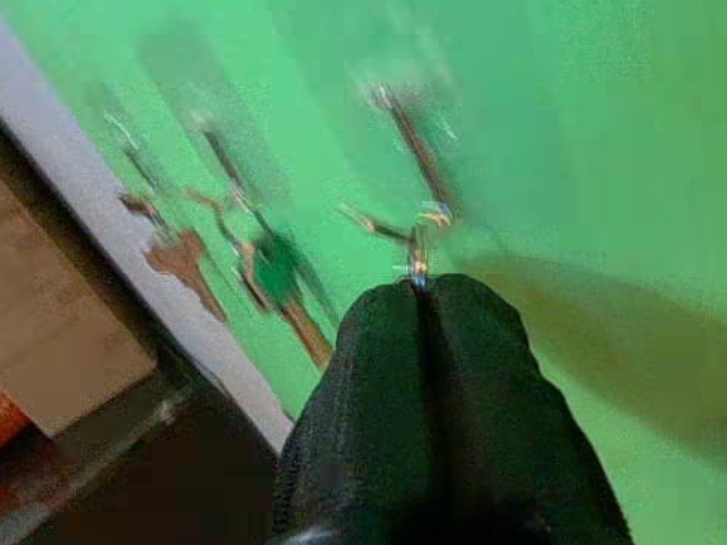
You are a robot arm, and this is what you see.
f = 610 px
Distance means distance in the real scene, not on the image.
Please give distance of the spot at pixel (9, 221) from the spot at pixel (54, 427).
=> 26.3 cm
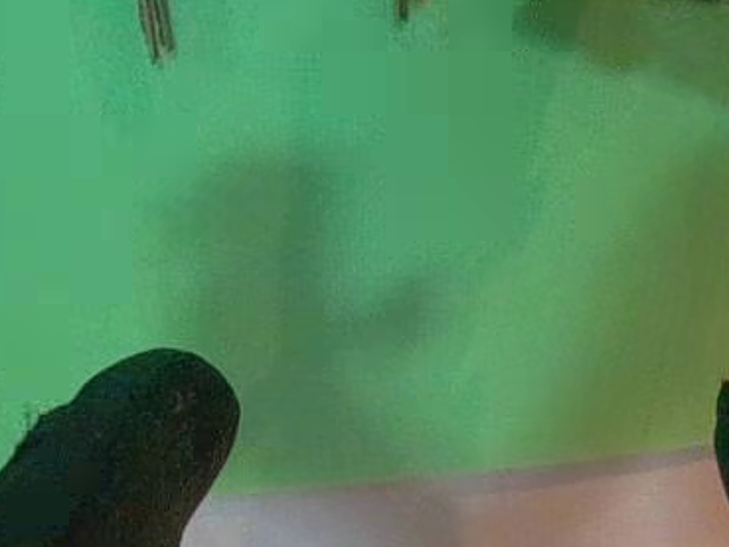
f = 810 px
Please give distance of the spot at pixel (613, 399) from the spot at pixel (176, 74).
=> 24.6 cm
